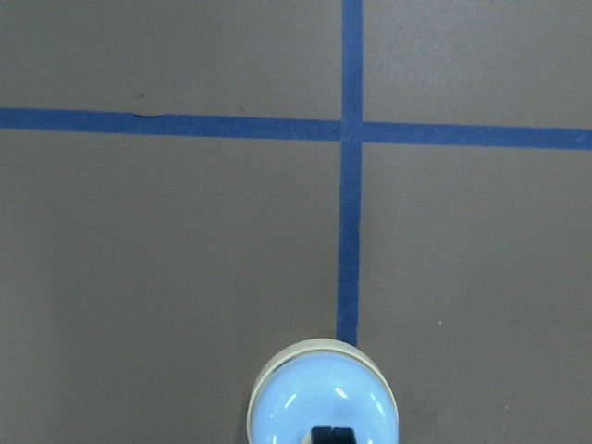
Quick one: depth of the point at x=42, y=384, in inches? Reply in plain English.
The distance between the lens and the point at x=42, y=384 is 7.4 inches.
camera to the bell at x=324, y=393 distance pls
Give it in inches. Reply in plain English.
From the viewpoint of this photo, the bell at x=324, y=393 is 6.2 inches away.
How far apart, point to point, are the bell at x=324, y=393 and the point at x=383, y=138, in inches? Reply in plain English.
Measured in 3D, the distance from the bell at x=324, y=393 to the point at x=383, y=138 is 4.5 inches.
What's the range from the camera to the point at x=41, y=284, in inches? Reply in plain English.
The distance between the lens and the point at x=41, y=284 is 7.5 inches.
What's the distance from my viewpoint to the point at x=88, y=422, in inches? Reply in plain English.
The point at x=88, y=422 has a depth from the camera of 7.4 inches.
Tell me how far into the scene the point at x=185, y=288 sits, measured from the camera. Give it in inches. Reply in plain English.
The range from the camera to the point at x=185, y=288 is 7.6 inches.
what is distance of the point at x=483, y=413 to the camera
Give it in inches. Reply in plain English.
Measured from the camera, the point at x=483, y=413 is 7.6 inches away.
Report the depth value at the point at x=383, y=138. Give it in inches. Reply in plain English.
The camera is separated from the point at x=383, y=138 by 7.8 inches.
